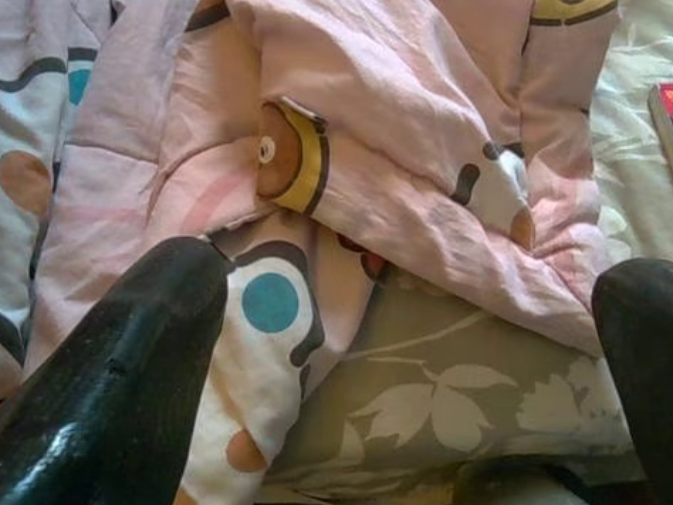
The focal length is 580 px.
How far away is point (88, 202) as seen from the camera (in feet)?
0.881

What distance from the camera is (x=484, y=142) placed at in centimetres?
25.1

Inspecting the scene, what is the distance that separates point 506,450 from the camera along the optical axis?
0.917 feet

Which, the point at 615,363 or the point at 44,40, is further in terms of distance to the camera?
the point at 44,40

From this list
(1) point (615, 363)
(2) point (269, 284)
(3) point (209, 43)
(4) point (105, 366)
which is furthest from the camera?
(3) point (209, 43)

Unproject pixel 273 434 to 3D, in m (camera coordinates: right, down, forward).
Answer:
(-0.026, 0.075, 0.236)

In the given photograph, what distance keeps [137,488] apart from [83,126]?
253 mm

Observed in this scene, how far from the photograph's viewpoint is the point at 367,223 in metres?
0.244

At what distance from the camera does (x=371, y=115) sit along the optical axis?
0.787ft

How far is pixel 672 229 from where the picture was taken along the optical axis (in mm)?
274

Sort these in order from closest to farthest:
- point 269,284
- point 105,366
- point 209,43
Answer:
point 105,366 → point 269,284 → point 209,43

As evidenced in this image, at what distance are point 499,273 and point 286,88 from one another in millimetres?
121

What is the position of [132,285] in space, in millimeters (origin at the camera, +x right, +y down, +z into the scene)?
(-28, 5, 79)

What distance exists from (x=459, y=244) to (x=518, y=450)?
0.113 meters

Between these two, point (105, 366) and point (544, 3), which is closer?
point (105, 366)

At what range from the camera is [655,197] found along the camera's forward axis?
282mm

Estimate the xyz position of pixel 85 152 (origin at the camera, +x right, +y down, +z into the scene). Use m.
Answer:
(-0.119, -0.048, 0.279)

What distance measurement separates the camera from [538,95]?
0.278 meters

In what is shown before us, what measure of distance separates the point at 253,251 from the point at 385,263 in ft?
0.200

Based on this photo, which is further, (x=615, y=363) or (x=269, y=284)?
(x=269, y=284)

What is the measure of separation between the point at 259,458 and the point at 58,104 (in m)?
0.191

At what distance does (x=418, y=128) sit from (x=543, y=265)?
8.3 cm

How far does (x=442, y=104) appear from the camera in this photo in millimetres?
247
